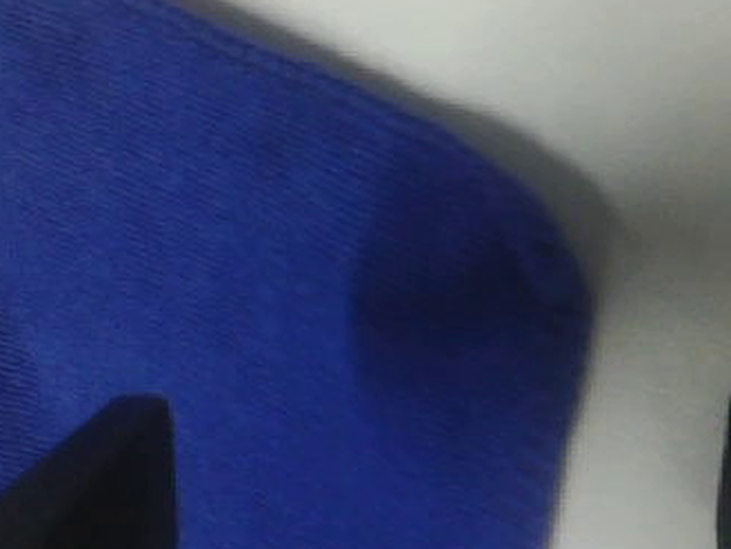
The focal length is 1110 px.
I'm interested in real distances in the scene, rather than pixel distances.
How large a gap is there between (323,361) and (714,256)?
5.4 cm

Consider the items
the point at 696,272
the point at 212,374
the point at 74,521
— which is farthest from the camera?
the point at 212,374

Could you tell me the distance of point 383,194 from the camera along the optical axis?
0.442 ft

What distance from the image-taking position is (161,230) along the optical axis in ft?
0.525

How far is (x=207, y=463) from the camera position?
0.169m

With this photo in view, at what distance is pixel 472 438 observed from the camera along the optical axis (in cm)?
14.0

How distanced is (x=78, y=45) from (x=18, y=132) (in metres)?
0.020

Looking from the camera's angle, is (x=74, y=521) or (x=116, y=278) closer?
(x=74, y=521)

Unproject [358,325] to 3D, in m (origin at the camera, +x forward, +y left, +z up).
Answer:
(0.144, 0.001, -0.007)

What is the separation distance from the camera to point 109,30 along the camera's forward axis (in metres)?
0.154

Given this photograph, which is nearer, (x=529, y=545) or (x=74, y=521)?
(x=74, y=521)

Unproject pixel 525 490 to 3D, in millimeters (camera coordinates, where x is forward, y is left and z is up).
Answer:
(139, -20, -26)

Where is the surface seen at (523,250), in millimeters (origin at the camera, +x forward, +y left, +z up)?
(127, -18, 3)

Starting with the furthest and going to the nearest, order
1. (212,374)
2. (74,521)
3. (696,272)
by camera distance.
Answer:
(212,374) → (696,272) → (74,521)

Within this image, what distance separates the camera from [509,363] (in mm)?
133

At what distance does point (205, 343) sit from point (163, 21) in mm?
46

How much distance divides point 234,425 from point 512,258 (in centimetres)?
5.5

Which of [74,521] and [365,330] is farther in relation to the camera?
[365,330]

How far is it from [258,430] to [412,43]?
60 mm

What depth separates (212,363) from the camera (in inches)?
6.38

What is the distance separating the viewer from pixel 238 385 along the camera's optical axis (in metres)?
0.160

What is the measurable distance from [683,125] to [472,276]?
1.21 inches

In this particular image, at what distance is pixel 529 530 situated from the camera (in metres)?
0.141
